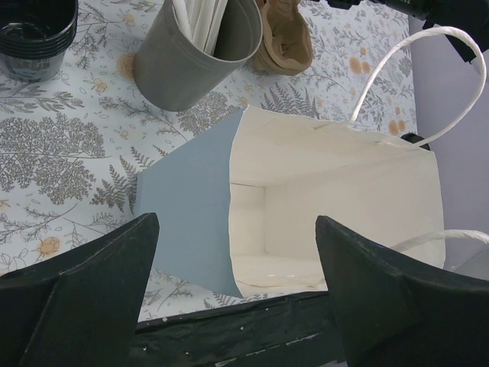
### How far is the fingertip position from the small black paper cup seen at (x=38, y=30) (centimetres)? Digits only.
33.3

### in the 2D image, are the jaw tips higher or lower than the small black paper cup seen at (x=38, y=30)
lower

